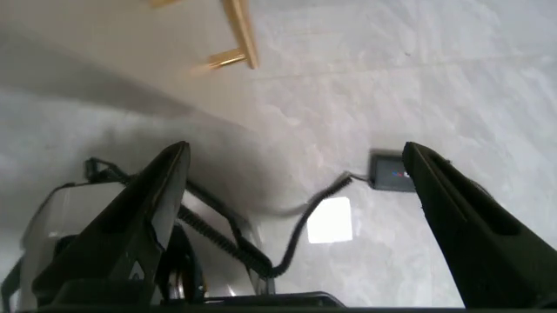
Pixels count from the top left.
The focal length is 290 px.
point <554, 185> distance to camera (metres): 0.831
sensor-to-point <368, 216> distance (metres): 0.841
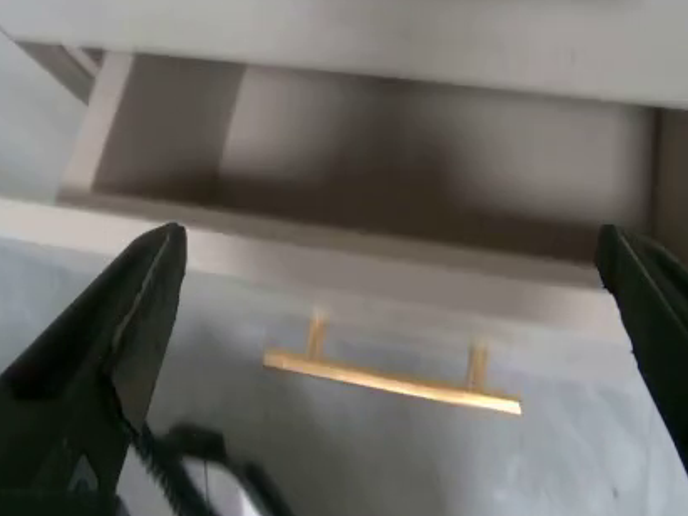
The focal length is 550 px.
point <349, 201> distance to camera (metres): 0.405
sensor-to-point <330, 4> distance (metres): 0.177
